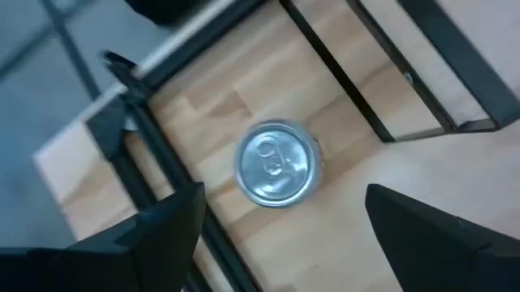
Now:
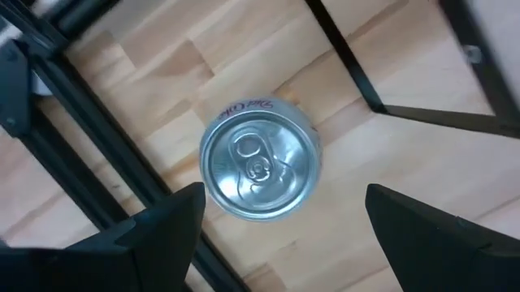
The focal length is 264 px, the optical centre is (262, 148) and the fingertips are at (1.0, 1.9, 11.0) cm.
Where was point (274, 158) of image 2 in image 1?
[284, 159]
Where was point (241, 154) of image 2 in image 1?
[260, 154]
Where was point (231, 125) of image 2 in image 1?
[255, 135]
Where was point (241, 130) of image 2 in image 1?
[261, 138]
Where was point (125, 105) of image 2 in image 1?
[184, 139]
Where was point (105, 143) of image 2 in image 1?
[167, 168]
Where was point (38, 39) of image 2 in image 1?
[134, 92]
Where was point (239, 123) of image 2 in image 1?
[260, 133]
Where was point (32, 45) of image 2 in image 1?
[129, 97]
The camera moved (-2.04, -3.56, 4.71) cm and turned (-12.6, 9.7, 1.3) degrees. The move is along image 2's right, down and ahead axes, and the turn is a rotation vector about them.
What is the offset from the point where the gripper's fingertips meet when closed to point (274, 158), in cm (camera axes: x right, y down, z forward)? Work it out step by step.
Match in image 1: (284, 159)
Lens distortion: small
Corrected for the turn = (284, 159) rotated by (12.6, -9.7, -1.3) degrees = (239, 100)
Disparity in y = 100 - 158 = -58 px
Pixels from centre = 100 - 148 = -48 px
Depth = (focal length * move down - pixels from centre * move ahead) / disparity = (264 * (-3.56) - (-48) * 4.71) / (-58) = (-939.84 - (-226.08)) / (-58) = -713.76 / (-58) = 12.3 cm
Right of the camera = (x - centre x) * depth / focal length = (274 - 262) * 12.3 / 264 = 0.6 cm
Down from the camera = (y - centre y) * depth / focal length = (158 - 148) * 12.3 / 264 = 0.5 cm
Offset = (right, down, depth) - fingertips = (0.6, 0.5, 12.3) - (1.0, 1.9, 11.0) = (-0.4, -1.4, 1.3) cm
Is that point where the fingertips would close? no
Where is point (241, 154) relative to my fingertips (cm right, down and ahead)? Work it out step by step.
Match in image 1: (260, 154)
Lens distortion: small
Corrected for the turn = (260, 154) rotated by (12.6, -9.7, -1.3) degrees = (214, 95)
Disparity in y = 95 - 154 = -59 px
Pixels from centre = 95 - 148 = -53 px
Depth = (focal length * move down - pixels from centre * move ahead) / disparity = (264 * (-3.56) - (-53) * 4.71) / (-59) = (-939.84 - (-249.63)) / (-59) = -690.21 / (-59) = 11.7 cm
Right of the camera = (x - centre x) * depth / focal length = (241 - 262) * 11.7 / 264 = -0.9 cm
Down from the camera = (y - centre y) * depth / focal length = (154 - 148) * 11.7 / 264 = 0.3 cm
Offset = (right, down, depth) - fingertips = (-0.9, 0.3, 11.7) - (1.0, 1.9, 11.0) = (-1.9, -1.6, 0.7) cm
Is that point where the fingertips would close? maybe
